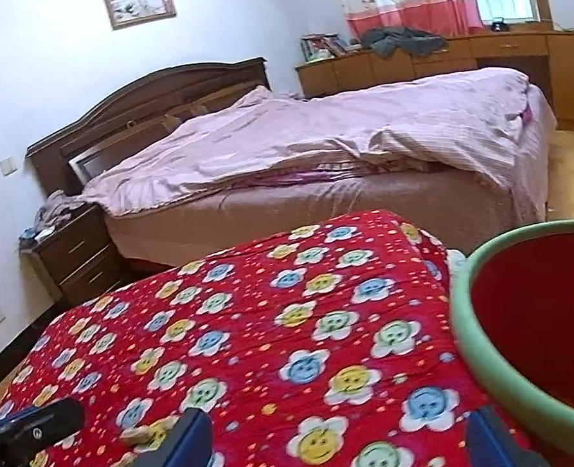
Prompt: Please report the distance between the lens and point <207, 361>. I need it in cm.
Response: 33.7cm

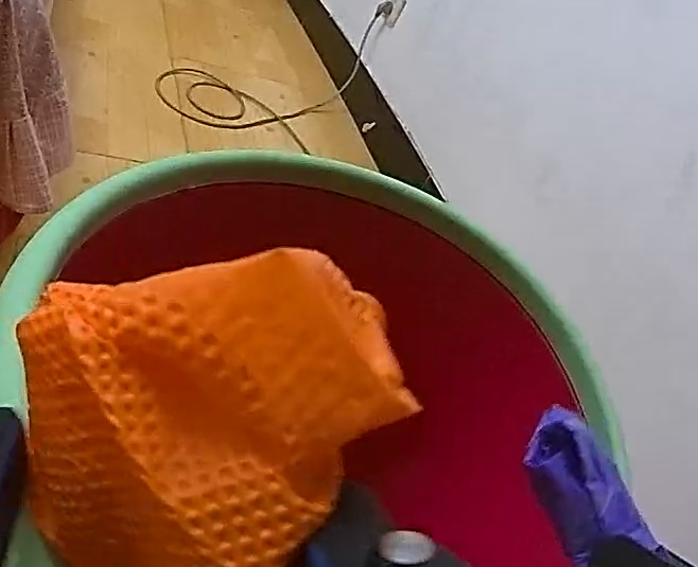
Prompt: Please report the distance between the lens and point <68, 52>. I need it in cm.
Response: 134.7cm

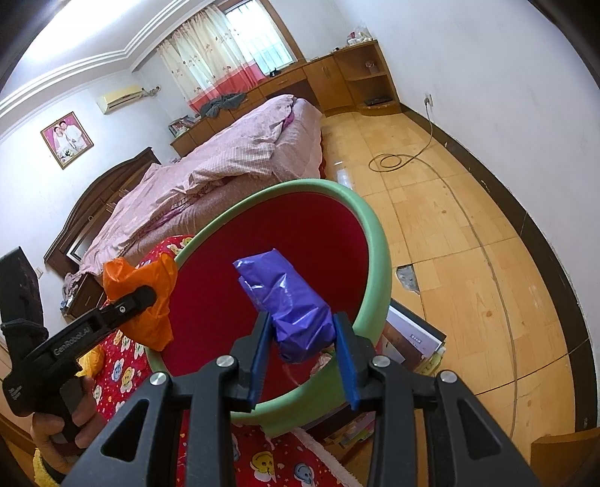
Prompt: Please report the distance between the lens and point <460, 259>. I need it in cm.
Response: 67.5cm

